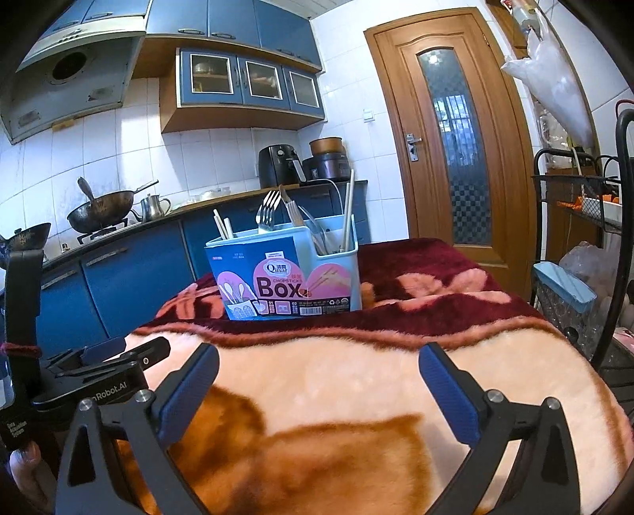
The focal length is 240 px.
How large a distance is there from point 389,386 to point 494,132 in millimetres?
1494

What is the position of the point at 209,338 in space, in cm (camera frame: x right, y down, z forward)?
(-13.2, 7.8, 27.1)

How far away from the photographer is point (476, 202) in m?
1.16

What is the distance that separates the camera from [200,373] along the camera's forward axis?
87 millimetres

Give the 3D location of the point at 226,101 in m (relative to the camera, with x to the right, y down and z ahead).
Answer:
(-0.469, -0.891, 0.945)

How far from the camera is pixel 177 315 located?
1.301 feet

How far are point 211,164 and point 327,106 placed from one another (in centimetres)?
95.5

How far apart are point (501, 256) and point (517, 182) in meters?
0.46

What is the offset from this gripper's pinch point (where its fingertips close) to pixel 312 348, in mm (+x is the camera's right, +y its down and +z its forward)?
(-6, 34, 98)

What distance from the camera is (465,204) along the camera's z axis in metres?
1.21

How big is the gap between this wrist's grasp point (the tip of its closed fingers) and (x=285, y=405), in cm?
7.5

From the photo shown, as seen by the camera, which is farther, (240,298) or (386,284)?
(386,284)

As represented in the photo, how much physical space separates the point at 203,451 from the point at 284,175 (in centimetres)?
135.4

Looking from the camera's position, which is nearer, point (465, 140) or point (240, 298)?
point (240, 298)

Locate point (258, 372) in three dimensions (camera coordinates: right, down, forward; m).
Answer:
(-0.053, 0.089, 0.204)

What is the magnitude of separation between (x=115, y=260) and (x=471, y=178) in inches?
66.94

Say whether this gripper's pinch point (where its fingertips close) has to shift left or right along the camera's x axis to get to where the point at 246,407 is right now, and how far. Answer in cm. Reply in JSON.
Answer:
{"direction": "left", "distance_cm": 5.7}

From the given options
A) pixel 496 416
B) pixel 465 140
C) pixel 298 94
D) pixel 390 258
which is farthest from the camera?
pixel 298 94

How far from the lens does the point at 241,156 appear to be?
1398 millimetres

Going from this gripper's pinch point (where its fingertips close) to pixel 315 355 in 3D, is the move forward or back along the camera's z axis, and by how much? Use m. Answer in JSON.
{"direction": "forward", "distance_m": 0.085}

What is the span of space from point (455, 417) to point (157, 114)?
1606mm

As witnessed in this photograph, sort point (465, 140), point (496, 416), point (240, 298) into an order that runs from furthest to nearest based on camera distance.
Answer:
point (465, 140)
point (240, 298)
point (496, 416)

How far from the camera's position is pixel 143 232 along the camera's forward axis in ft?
2.04

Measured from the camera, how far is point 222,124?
1191 millimetres

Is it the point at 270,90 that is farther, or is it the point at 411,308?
the point at 270,90

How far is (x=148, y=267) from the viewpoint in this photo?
64.6 cm

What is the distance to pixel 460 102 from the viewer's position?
0.96 m
